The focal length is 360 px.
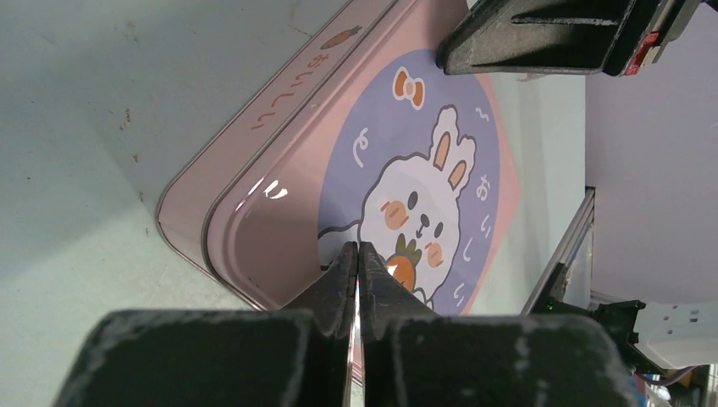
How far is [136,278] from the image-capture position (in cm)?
14.9

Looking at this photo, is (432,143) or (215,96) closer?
(215,96)

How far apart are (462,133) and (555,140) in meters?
0.386

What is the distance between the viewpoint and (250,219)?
0.117 m

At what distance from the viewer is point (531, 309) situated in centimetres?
54.0

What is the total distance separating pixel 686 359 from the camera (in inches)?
15.91

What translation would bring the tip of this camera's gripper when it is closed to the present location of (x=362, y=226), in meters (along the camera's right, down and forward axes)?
(0.003, -0.008, 0.008)

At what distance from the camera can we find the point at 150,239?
5.96 inches

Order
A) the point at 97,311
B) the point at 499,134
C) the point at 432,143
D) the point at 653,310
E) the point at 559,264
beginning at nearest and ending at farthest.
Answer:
1. the point at 97,311
2. the point at 432,143
3. the point at 499,134
4. the point at 653,310
5. the point at 559,264

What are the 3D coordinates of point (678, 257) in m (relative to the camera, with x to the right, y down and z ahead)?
(0.610, 0.102, 0.693)

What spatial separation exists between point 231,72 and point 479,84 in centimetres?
13.8

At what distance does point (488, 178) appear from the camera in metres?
0.239

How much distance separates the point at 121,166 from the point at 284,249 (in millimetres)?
74

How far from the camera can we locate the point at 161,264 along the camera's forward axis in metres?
0.156

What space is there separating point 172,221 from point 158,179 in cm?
2.2

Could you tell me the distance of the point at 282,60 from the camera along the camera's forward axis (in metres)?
0.184

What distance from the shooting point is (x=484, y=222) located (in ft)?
0.802

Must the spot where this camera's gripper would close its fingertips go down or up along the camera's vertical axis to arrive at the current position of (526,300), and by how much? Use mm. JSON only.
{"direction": "down", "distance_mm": 121}

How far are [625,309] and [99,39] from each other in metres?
0.602

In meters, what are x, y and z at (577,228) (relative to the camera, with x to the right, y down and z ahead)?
(0.393, 0.044, 0.660)

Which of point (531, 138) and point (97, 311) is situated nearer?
point (97, 311)

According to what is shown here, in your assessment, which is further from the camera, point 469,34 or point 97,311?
point 469,34

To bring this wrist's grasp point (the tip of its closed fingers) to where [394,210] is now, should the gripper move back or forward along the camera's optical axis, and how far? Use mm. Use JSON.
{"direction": "forward", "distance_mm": 23}

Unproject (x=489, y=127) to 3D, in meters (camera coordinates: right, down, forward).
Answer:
(0.081, -0.049, 0.230)

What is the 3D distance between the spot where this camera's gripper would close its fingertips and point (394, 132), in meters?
0.055

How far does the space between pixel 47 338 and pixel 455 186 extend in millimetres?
195

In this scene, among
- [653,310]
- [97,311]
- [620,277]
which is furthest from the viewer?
[620,277]
